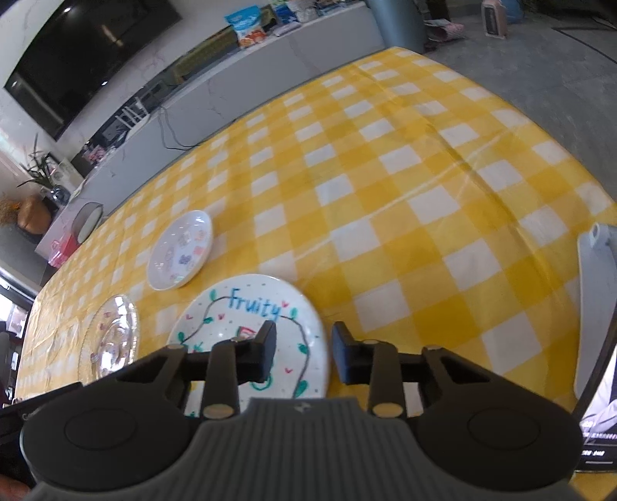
Measured from the camera, the spot at pixel <378, 188> is 0.7 feet away.
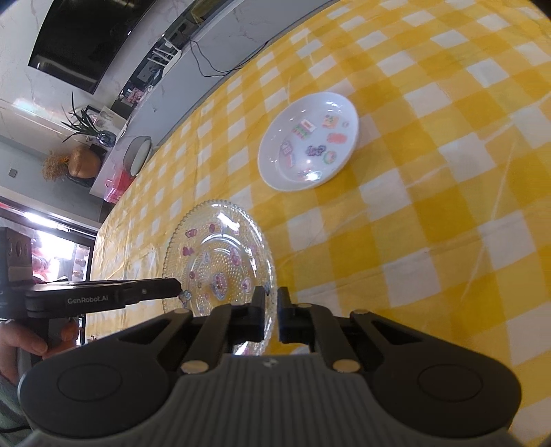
Measured from the camera, the spot at pixel <109, 356> is 0.2 feet away.
